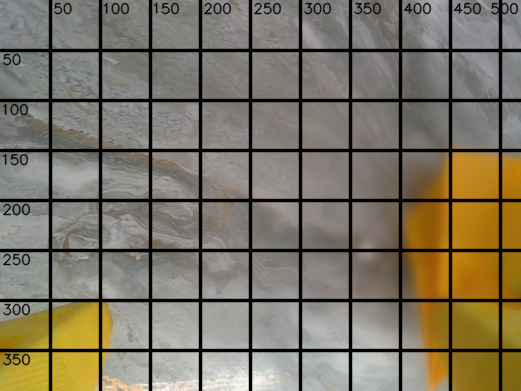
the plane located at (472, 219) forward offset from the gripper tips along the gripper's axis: 162 mm
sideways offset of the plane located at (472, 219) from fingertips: right: 170 mm
